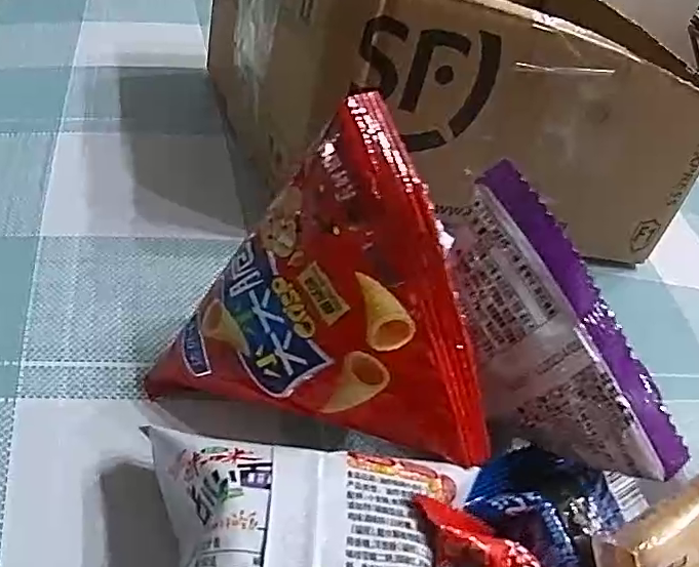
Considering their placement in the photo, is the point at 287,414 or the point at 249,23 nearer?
the point at 287,414

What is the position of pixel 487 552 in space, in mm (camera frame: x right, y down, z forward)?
(31, 52, 119)

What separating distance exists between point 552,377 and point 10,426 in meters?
0.15

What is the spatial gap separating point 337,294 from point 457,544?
0.06 metres

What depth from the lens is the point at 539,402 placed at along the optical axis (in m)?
0.16

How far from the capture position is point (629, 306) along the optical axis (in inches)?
11.17

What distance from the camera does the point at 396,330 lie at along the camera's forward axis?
145 mm

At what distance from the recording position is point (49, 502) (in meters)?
0.14

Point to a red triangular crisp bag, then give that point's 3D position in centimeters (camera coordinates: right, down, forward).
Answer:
[335,298], at (-0.3, 0.3, 14.7)

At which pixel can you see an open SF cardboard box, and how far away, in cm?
(468, 73), 19.9 cm

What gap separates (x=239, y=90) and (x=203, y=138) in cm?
2.8

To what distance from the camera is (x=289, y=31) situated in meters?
0.21

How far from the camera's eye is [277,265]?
0.492ft

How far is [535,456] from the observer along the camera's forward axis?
6.53 inches

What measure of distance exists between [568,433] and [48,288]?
167 mm

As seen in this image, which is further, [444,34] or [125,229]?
[125,229]

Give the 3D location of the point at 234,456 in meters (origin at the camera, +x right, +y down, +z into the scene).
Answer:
(-0.023, 0.035, 0.123)

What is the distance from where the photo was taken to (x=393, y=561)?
113 mm

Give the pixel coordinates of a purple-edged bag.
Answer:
(560, 329)

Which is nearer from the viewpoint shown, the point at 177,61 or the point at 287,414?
the point at 287,414
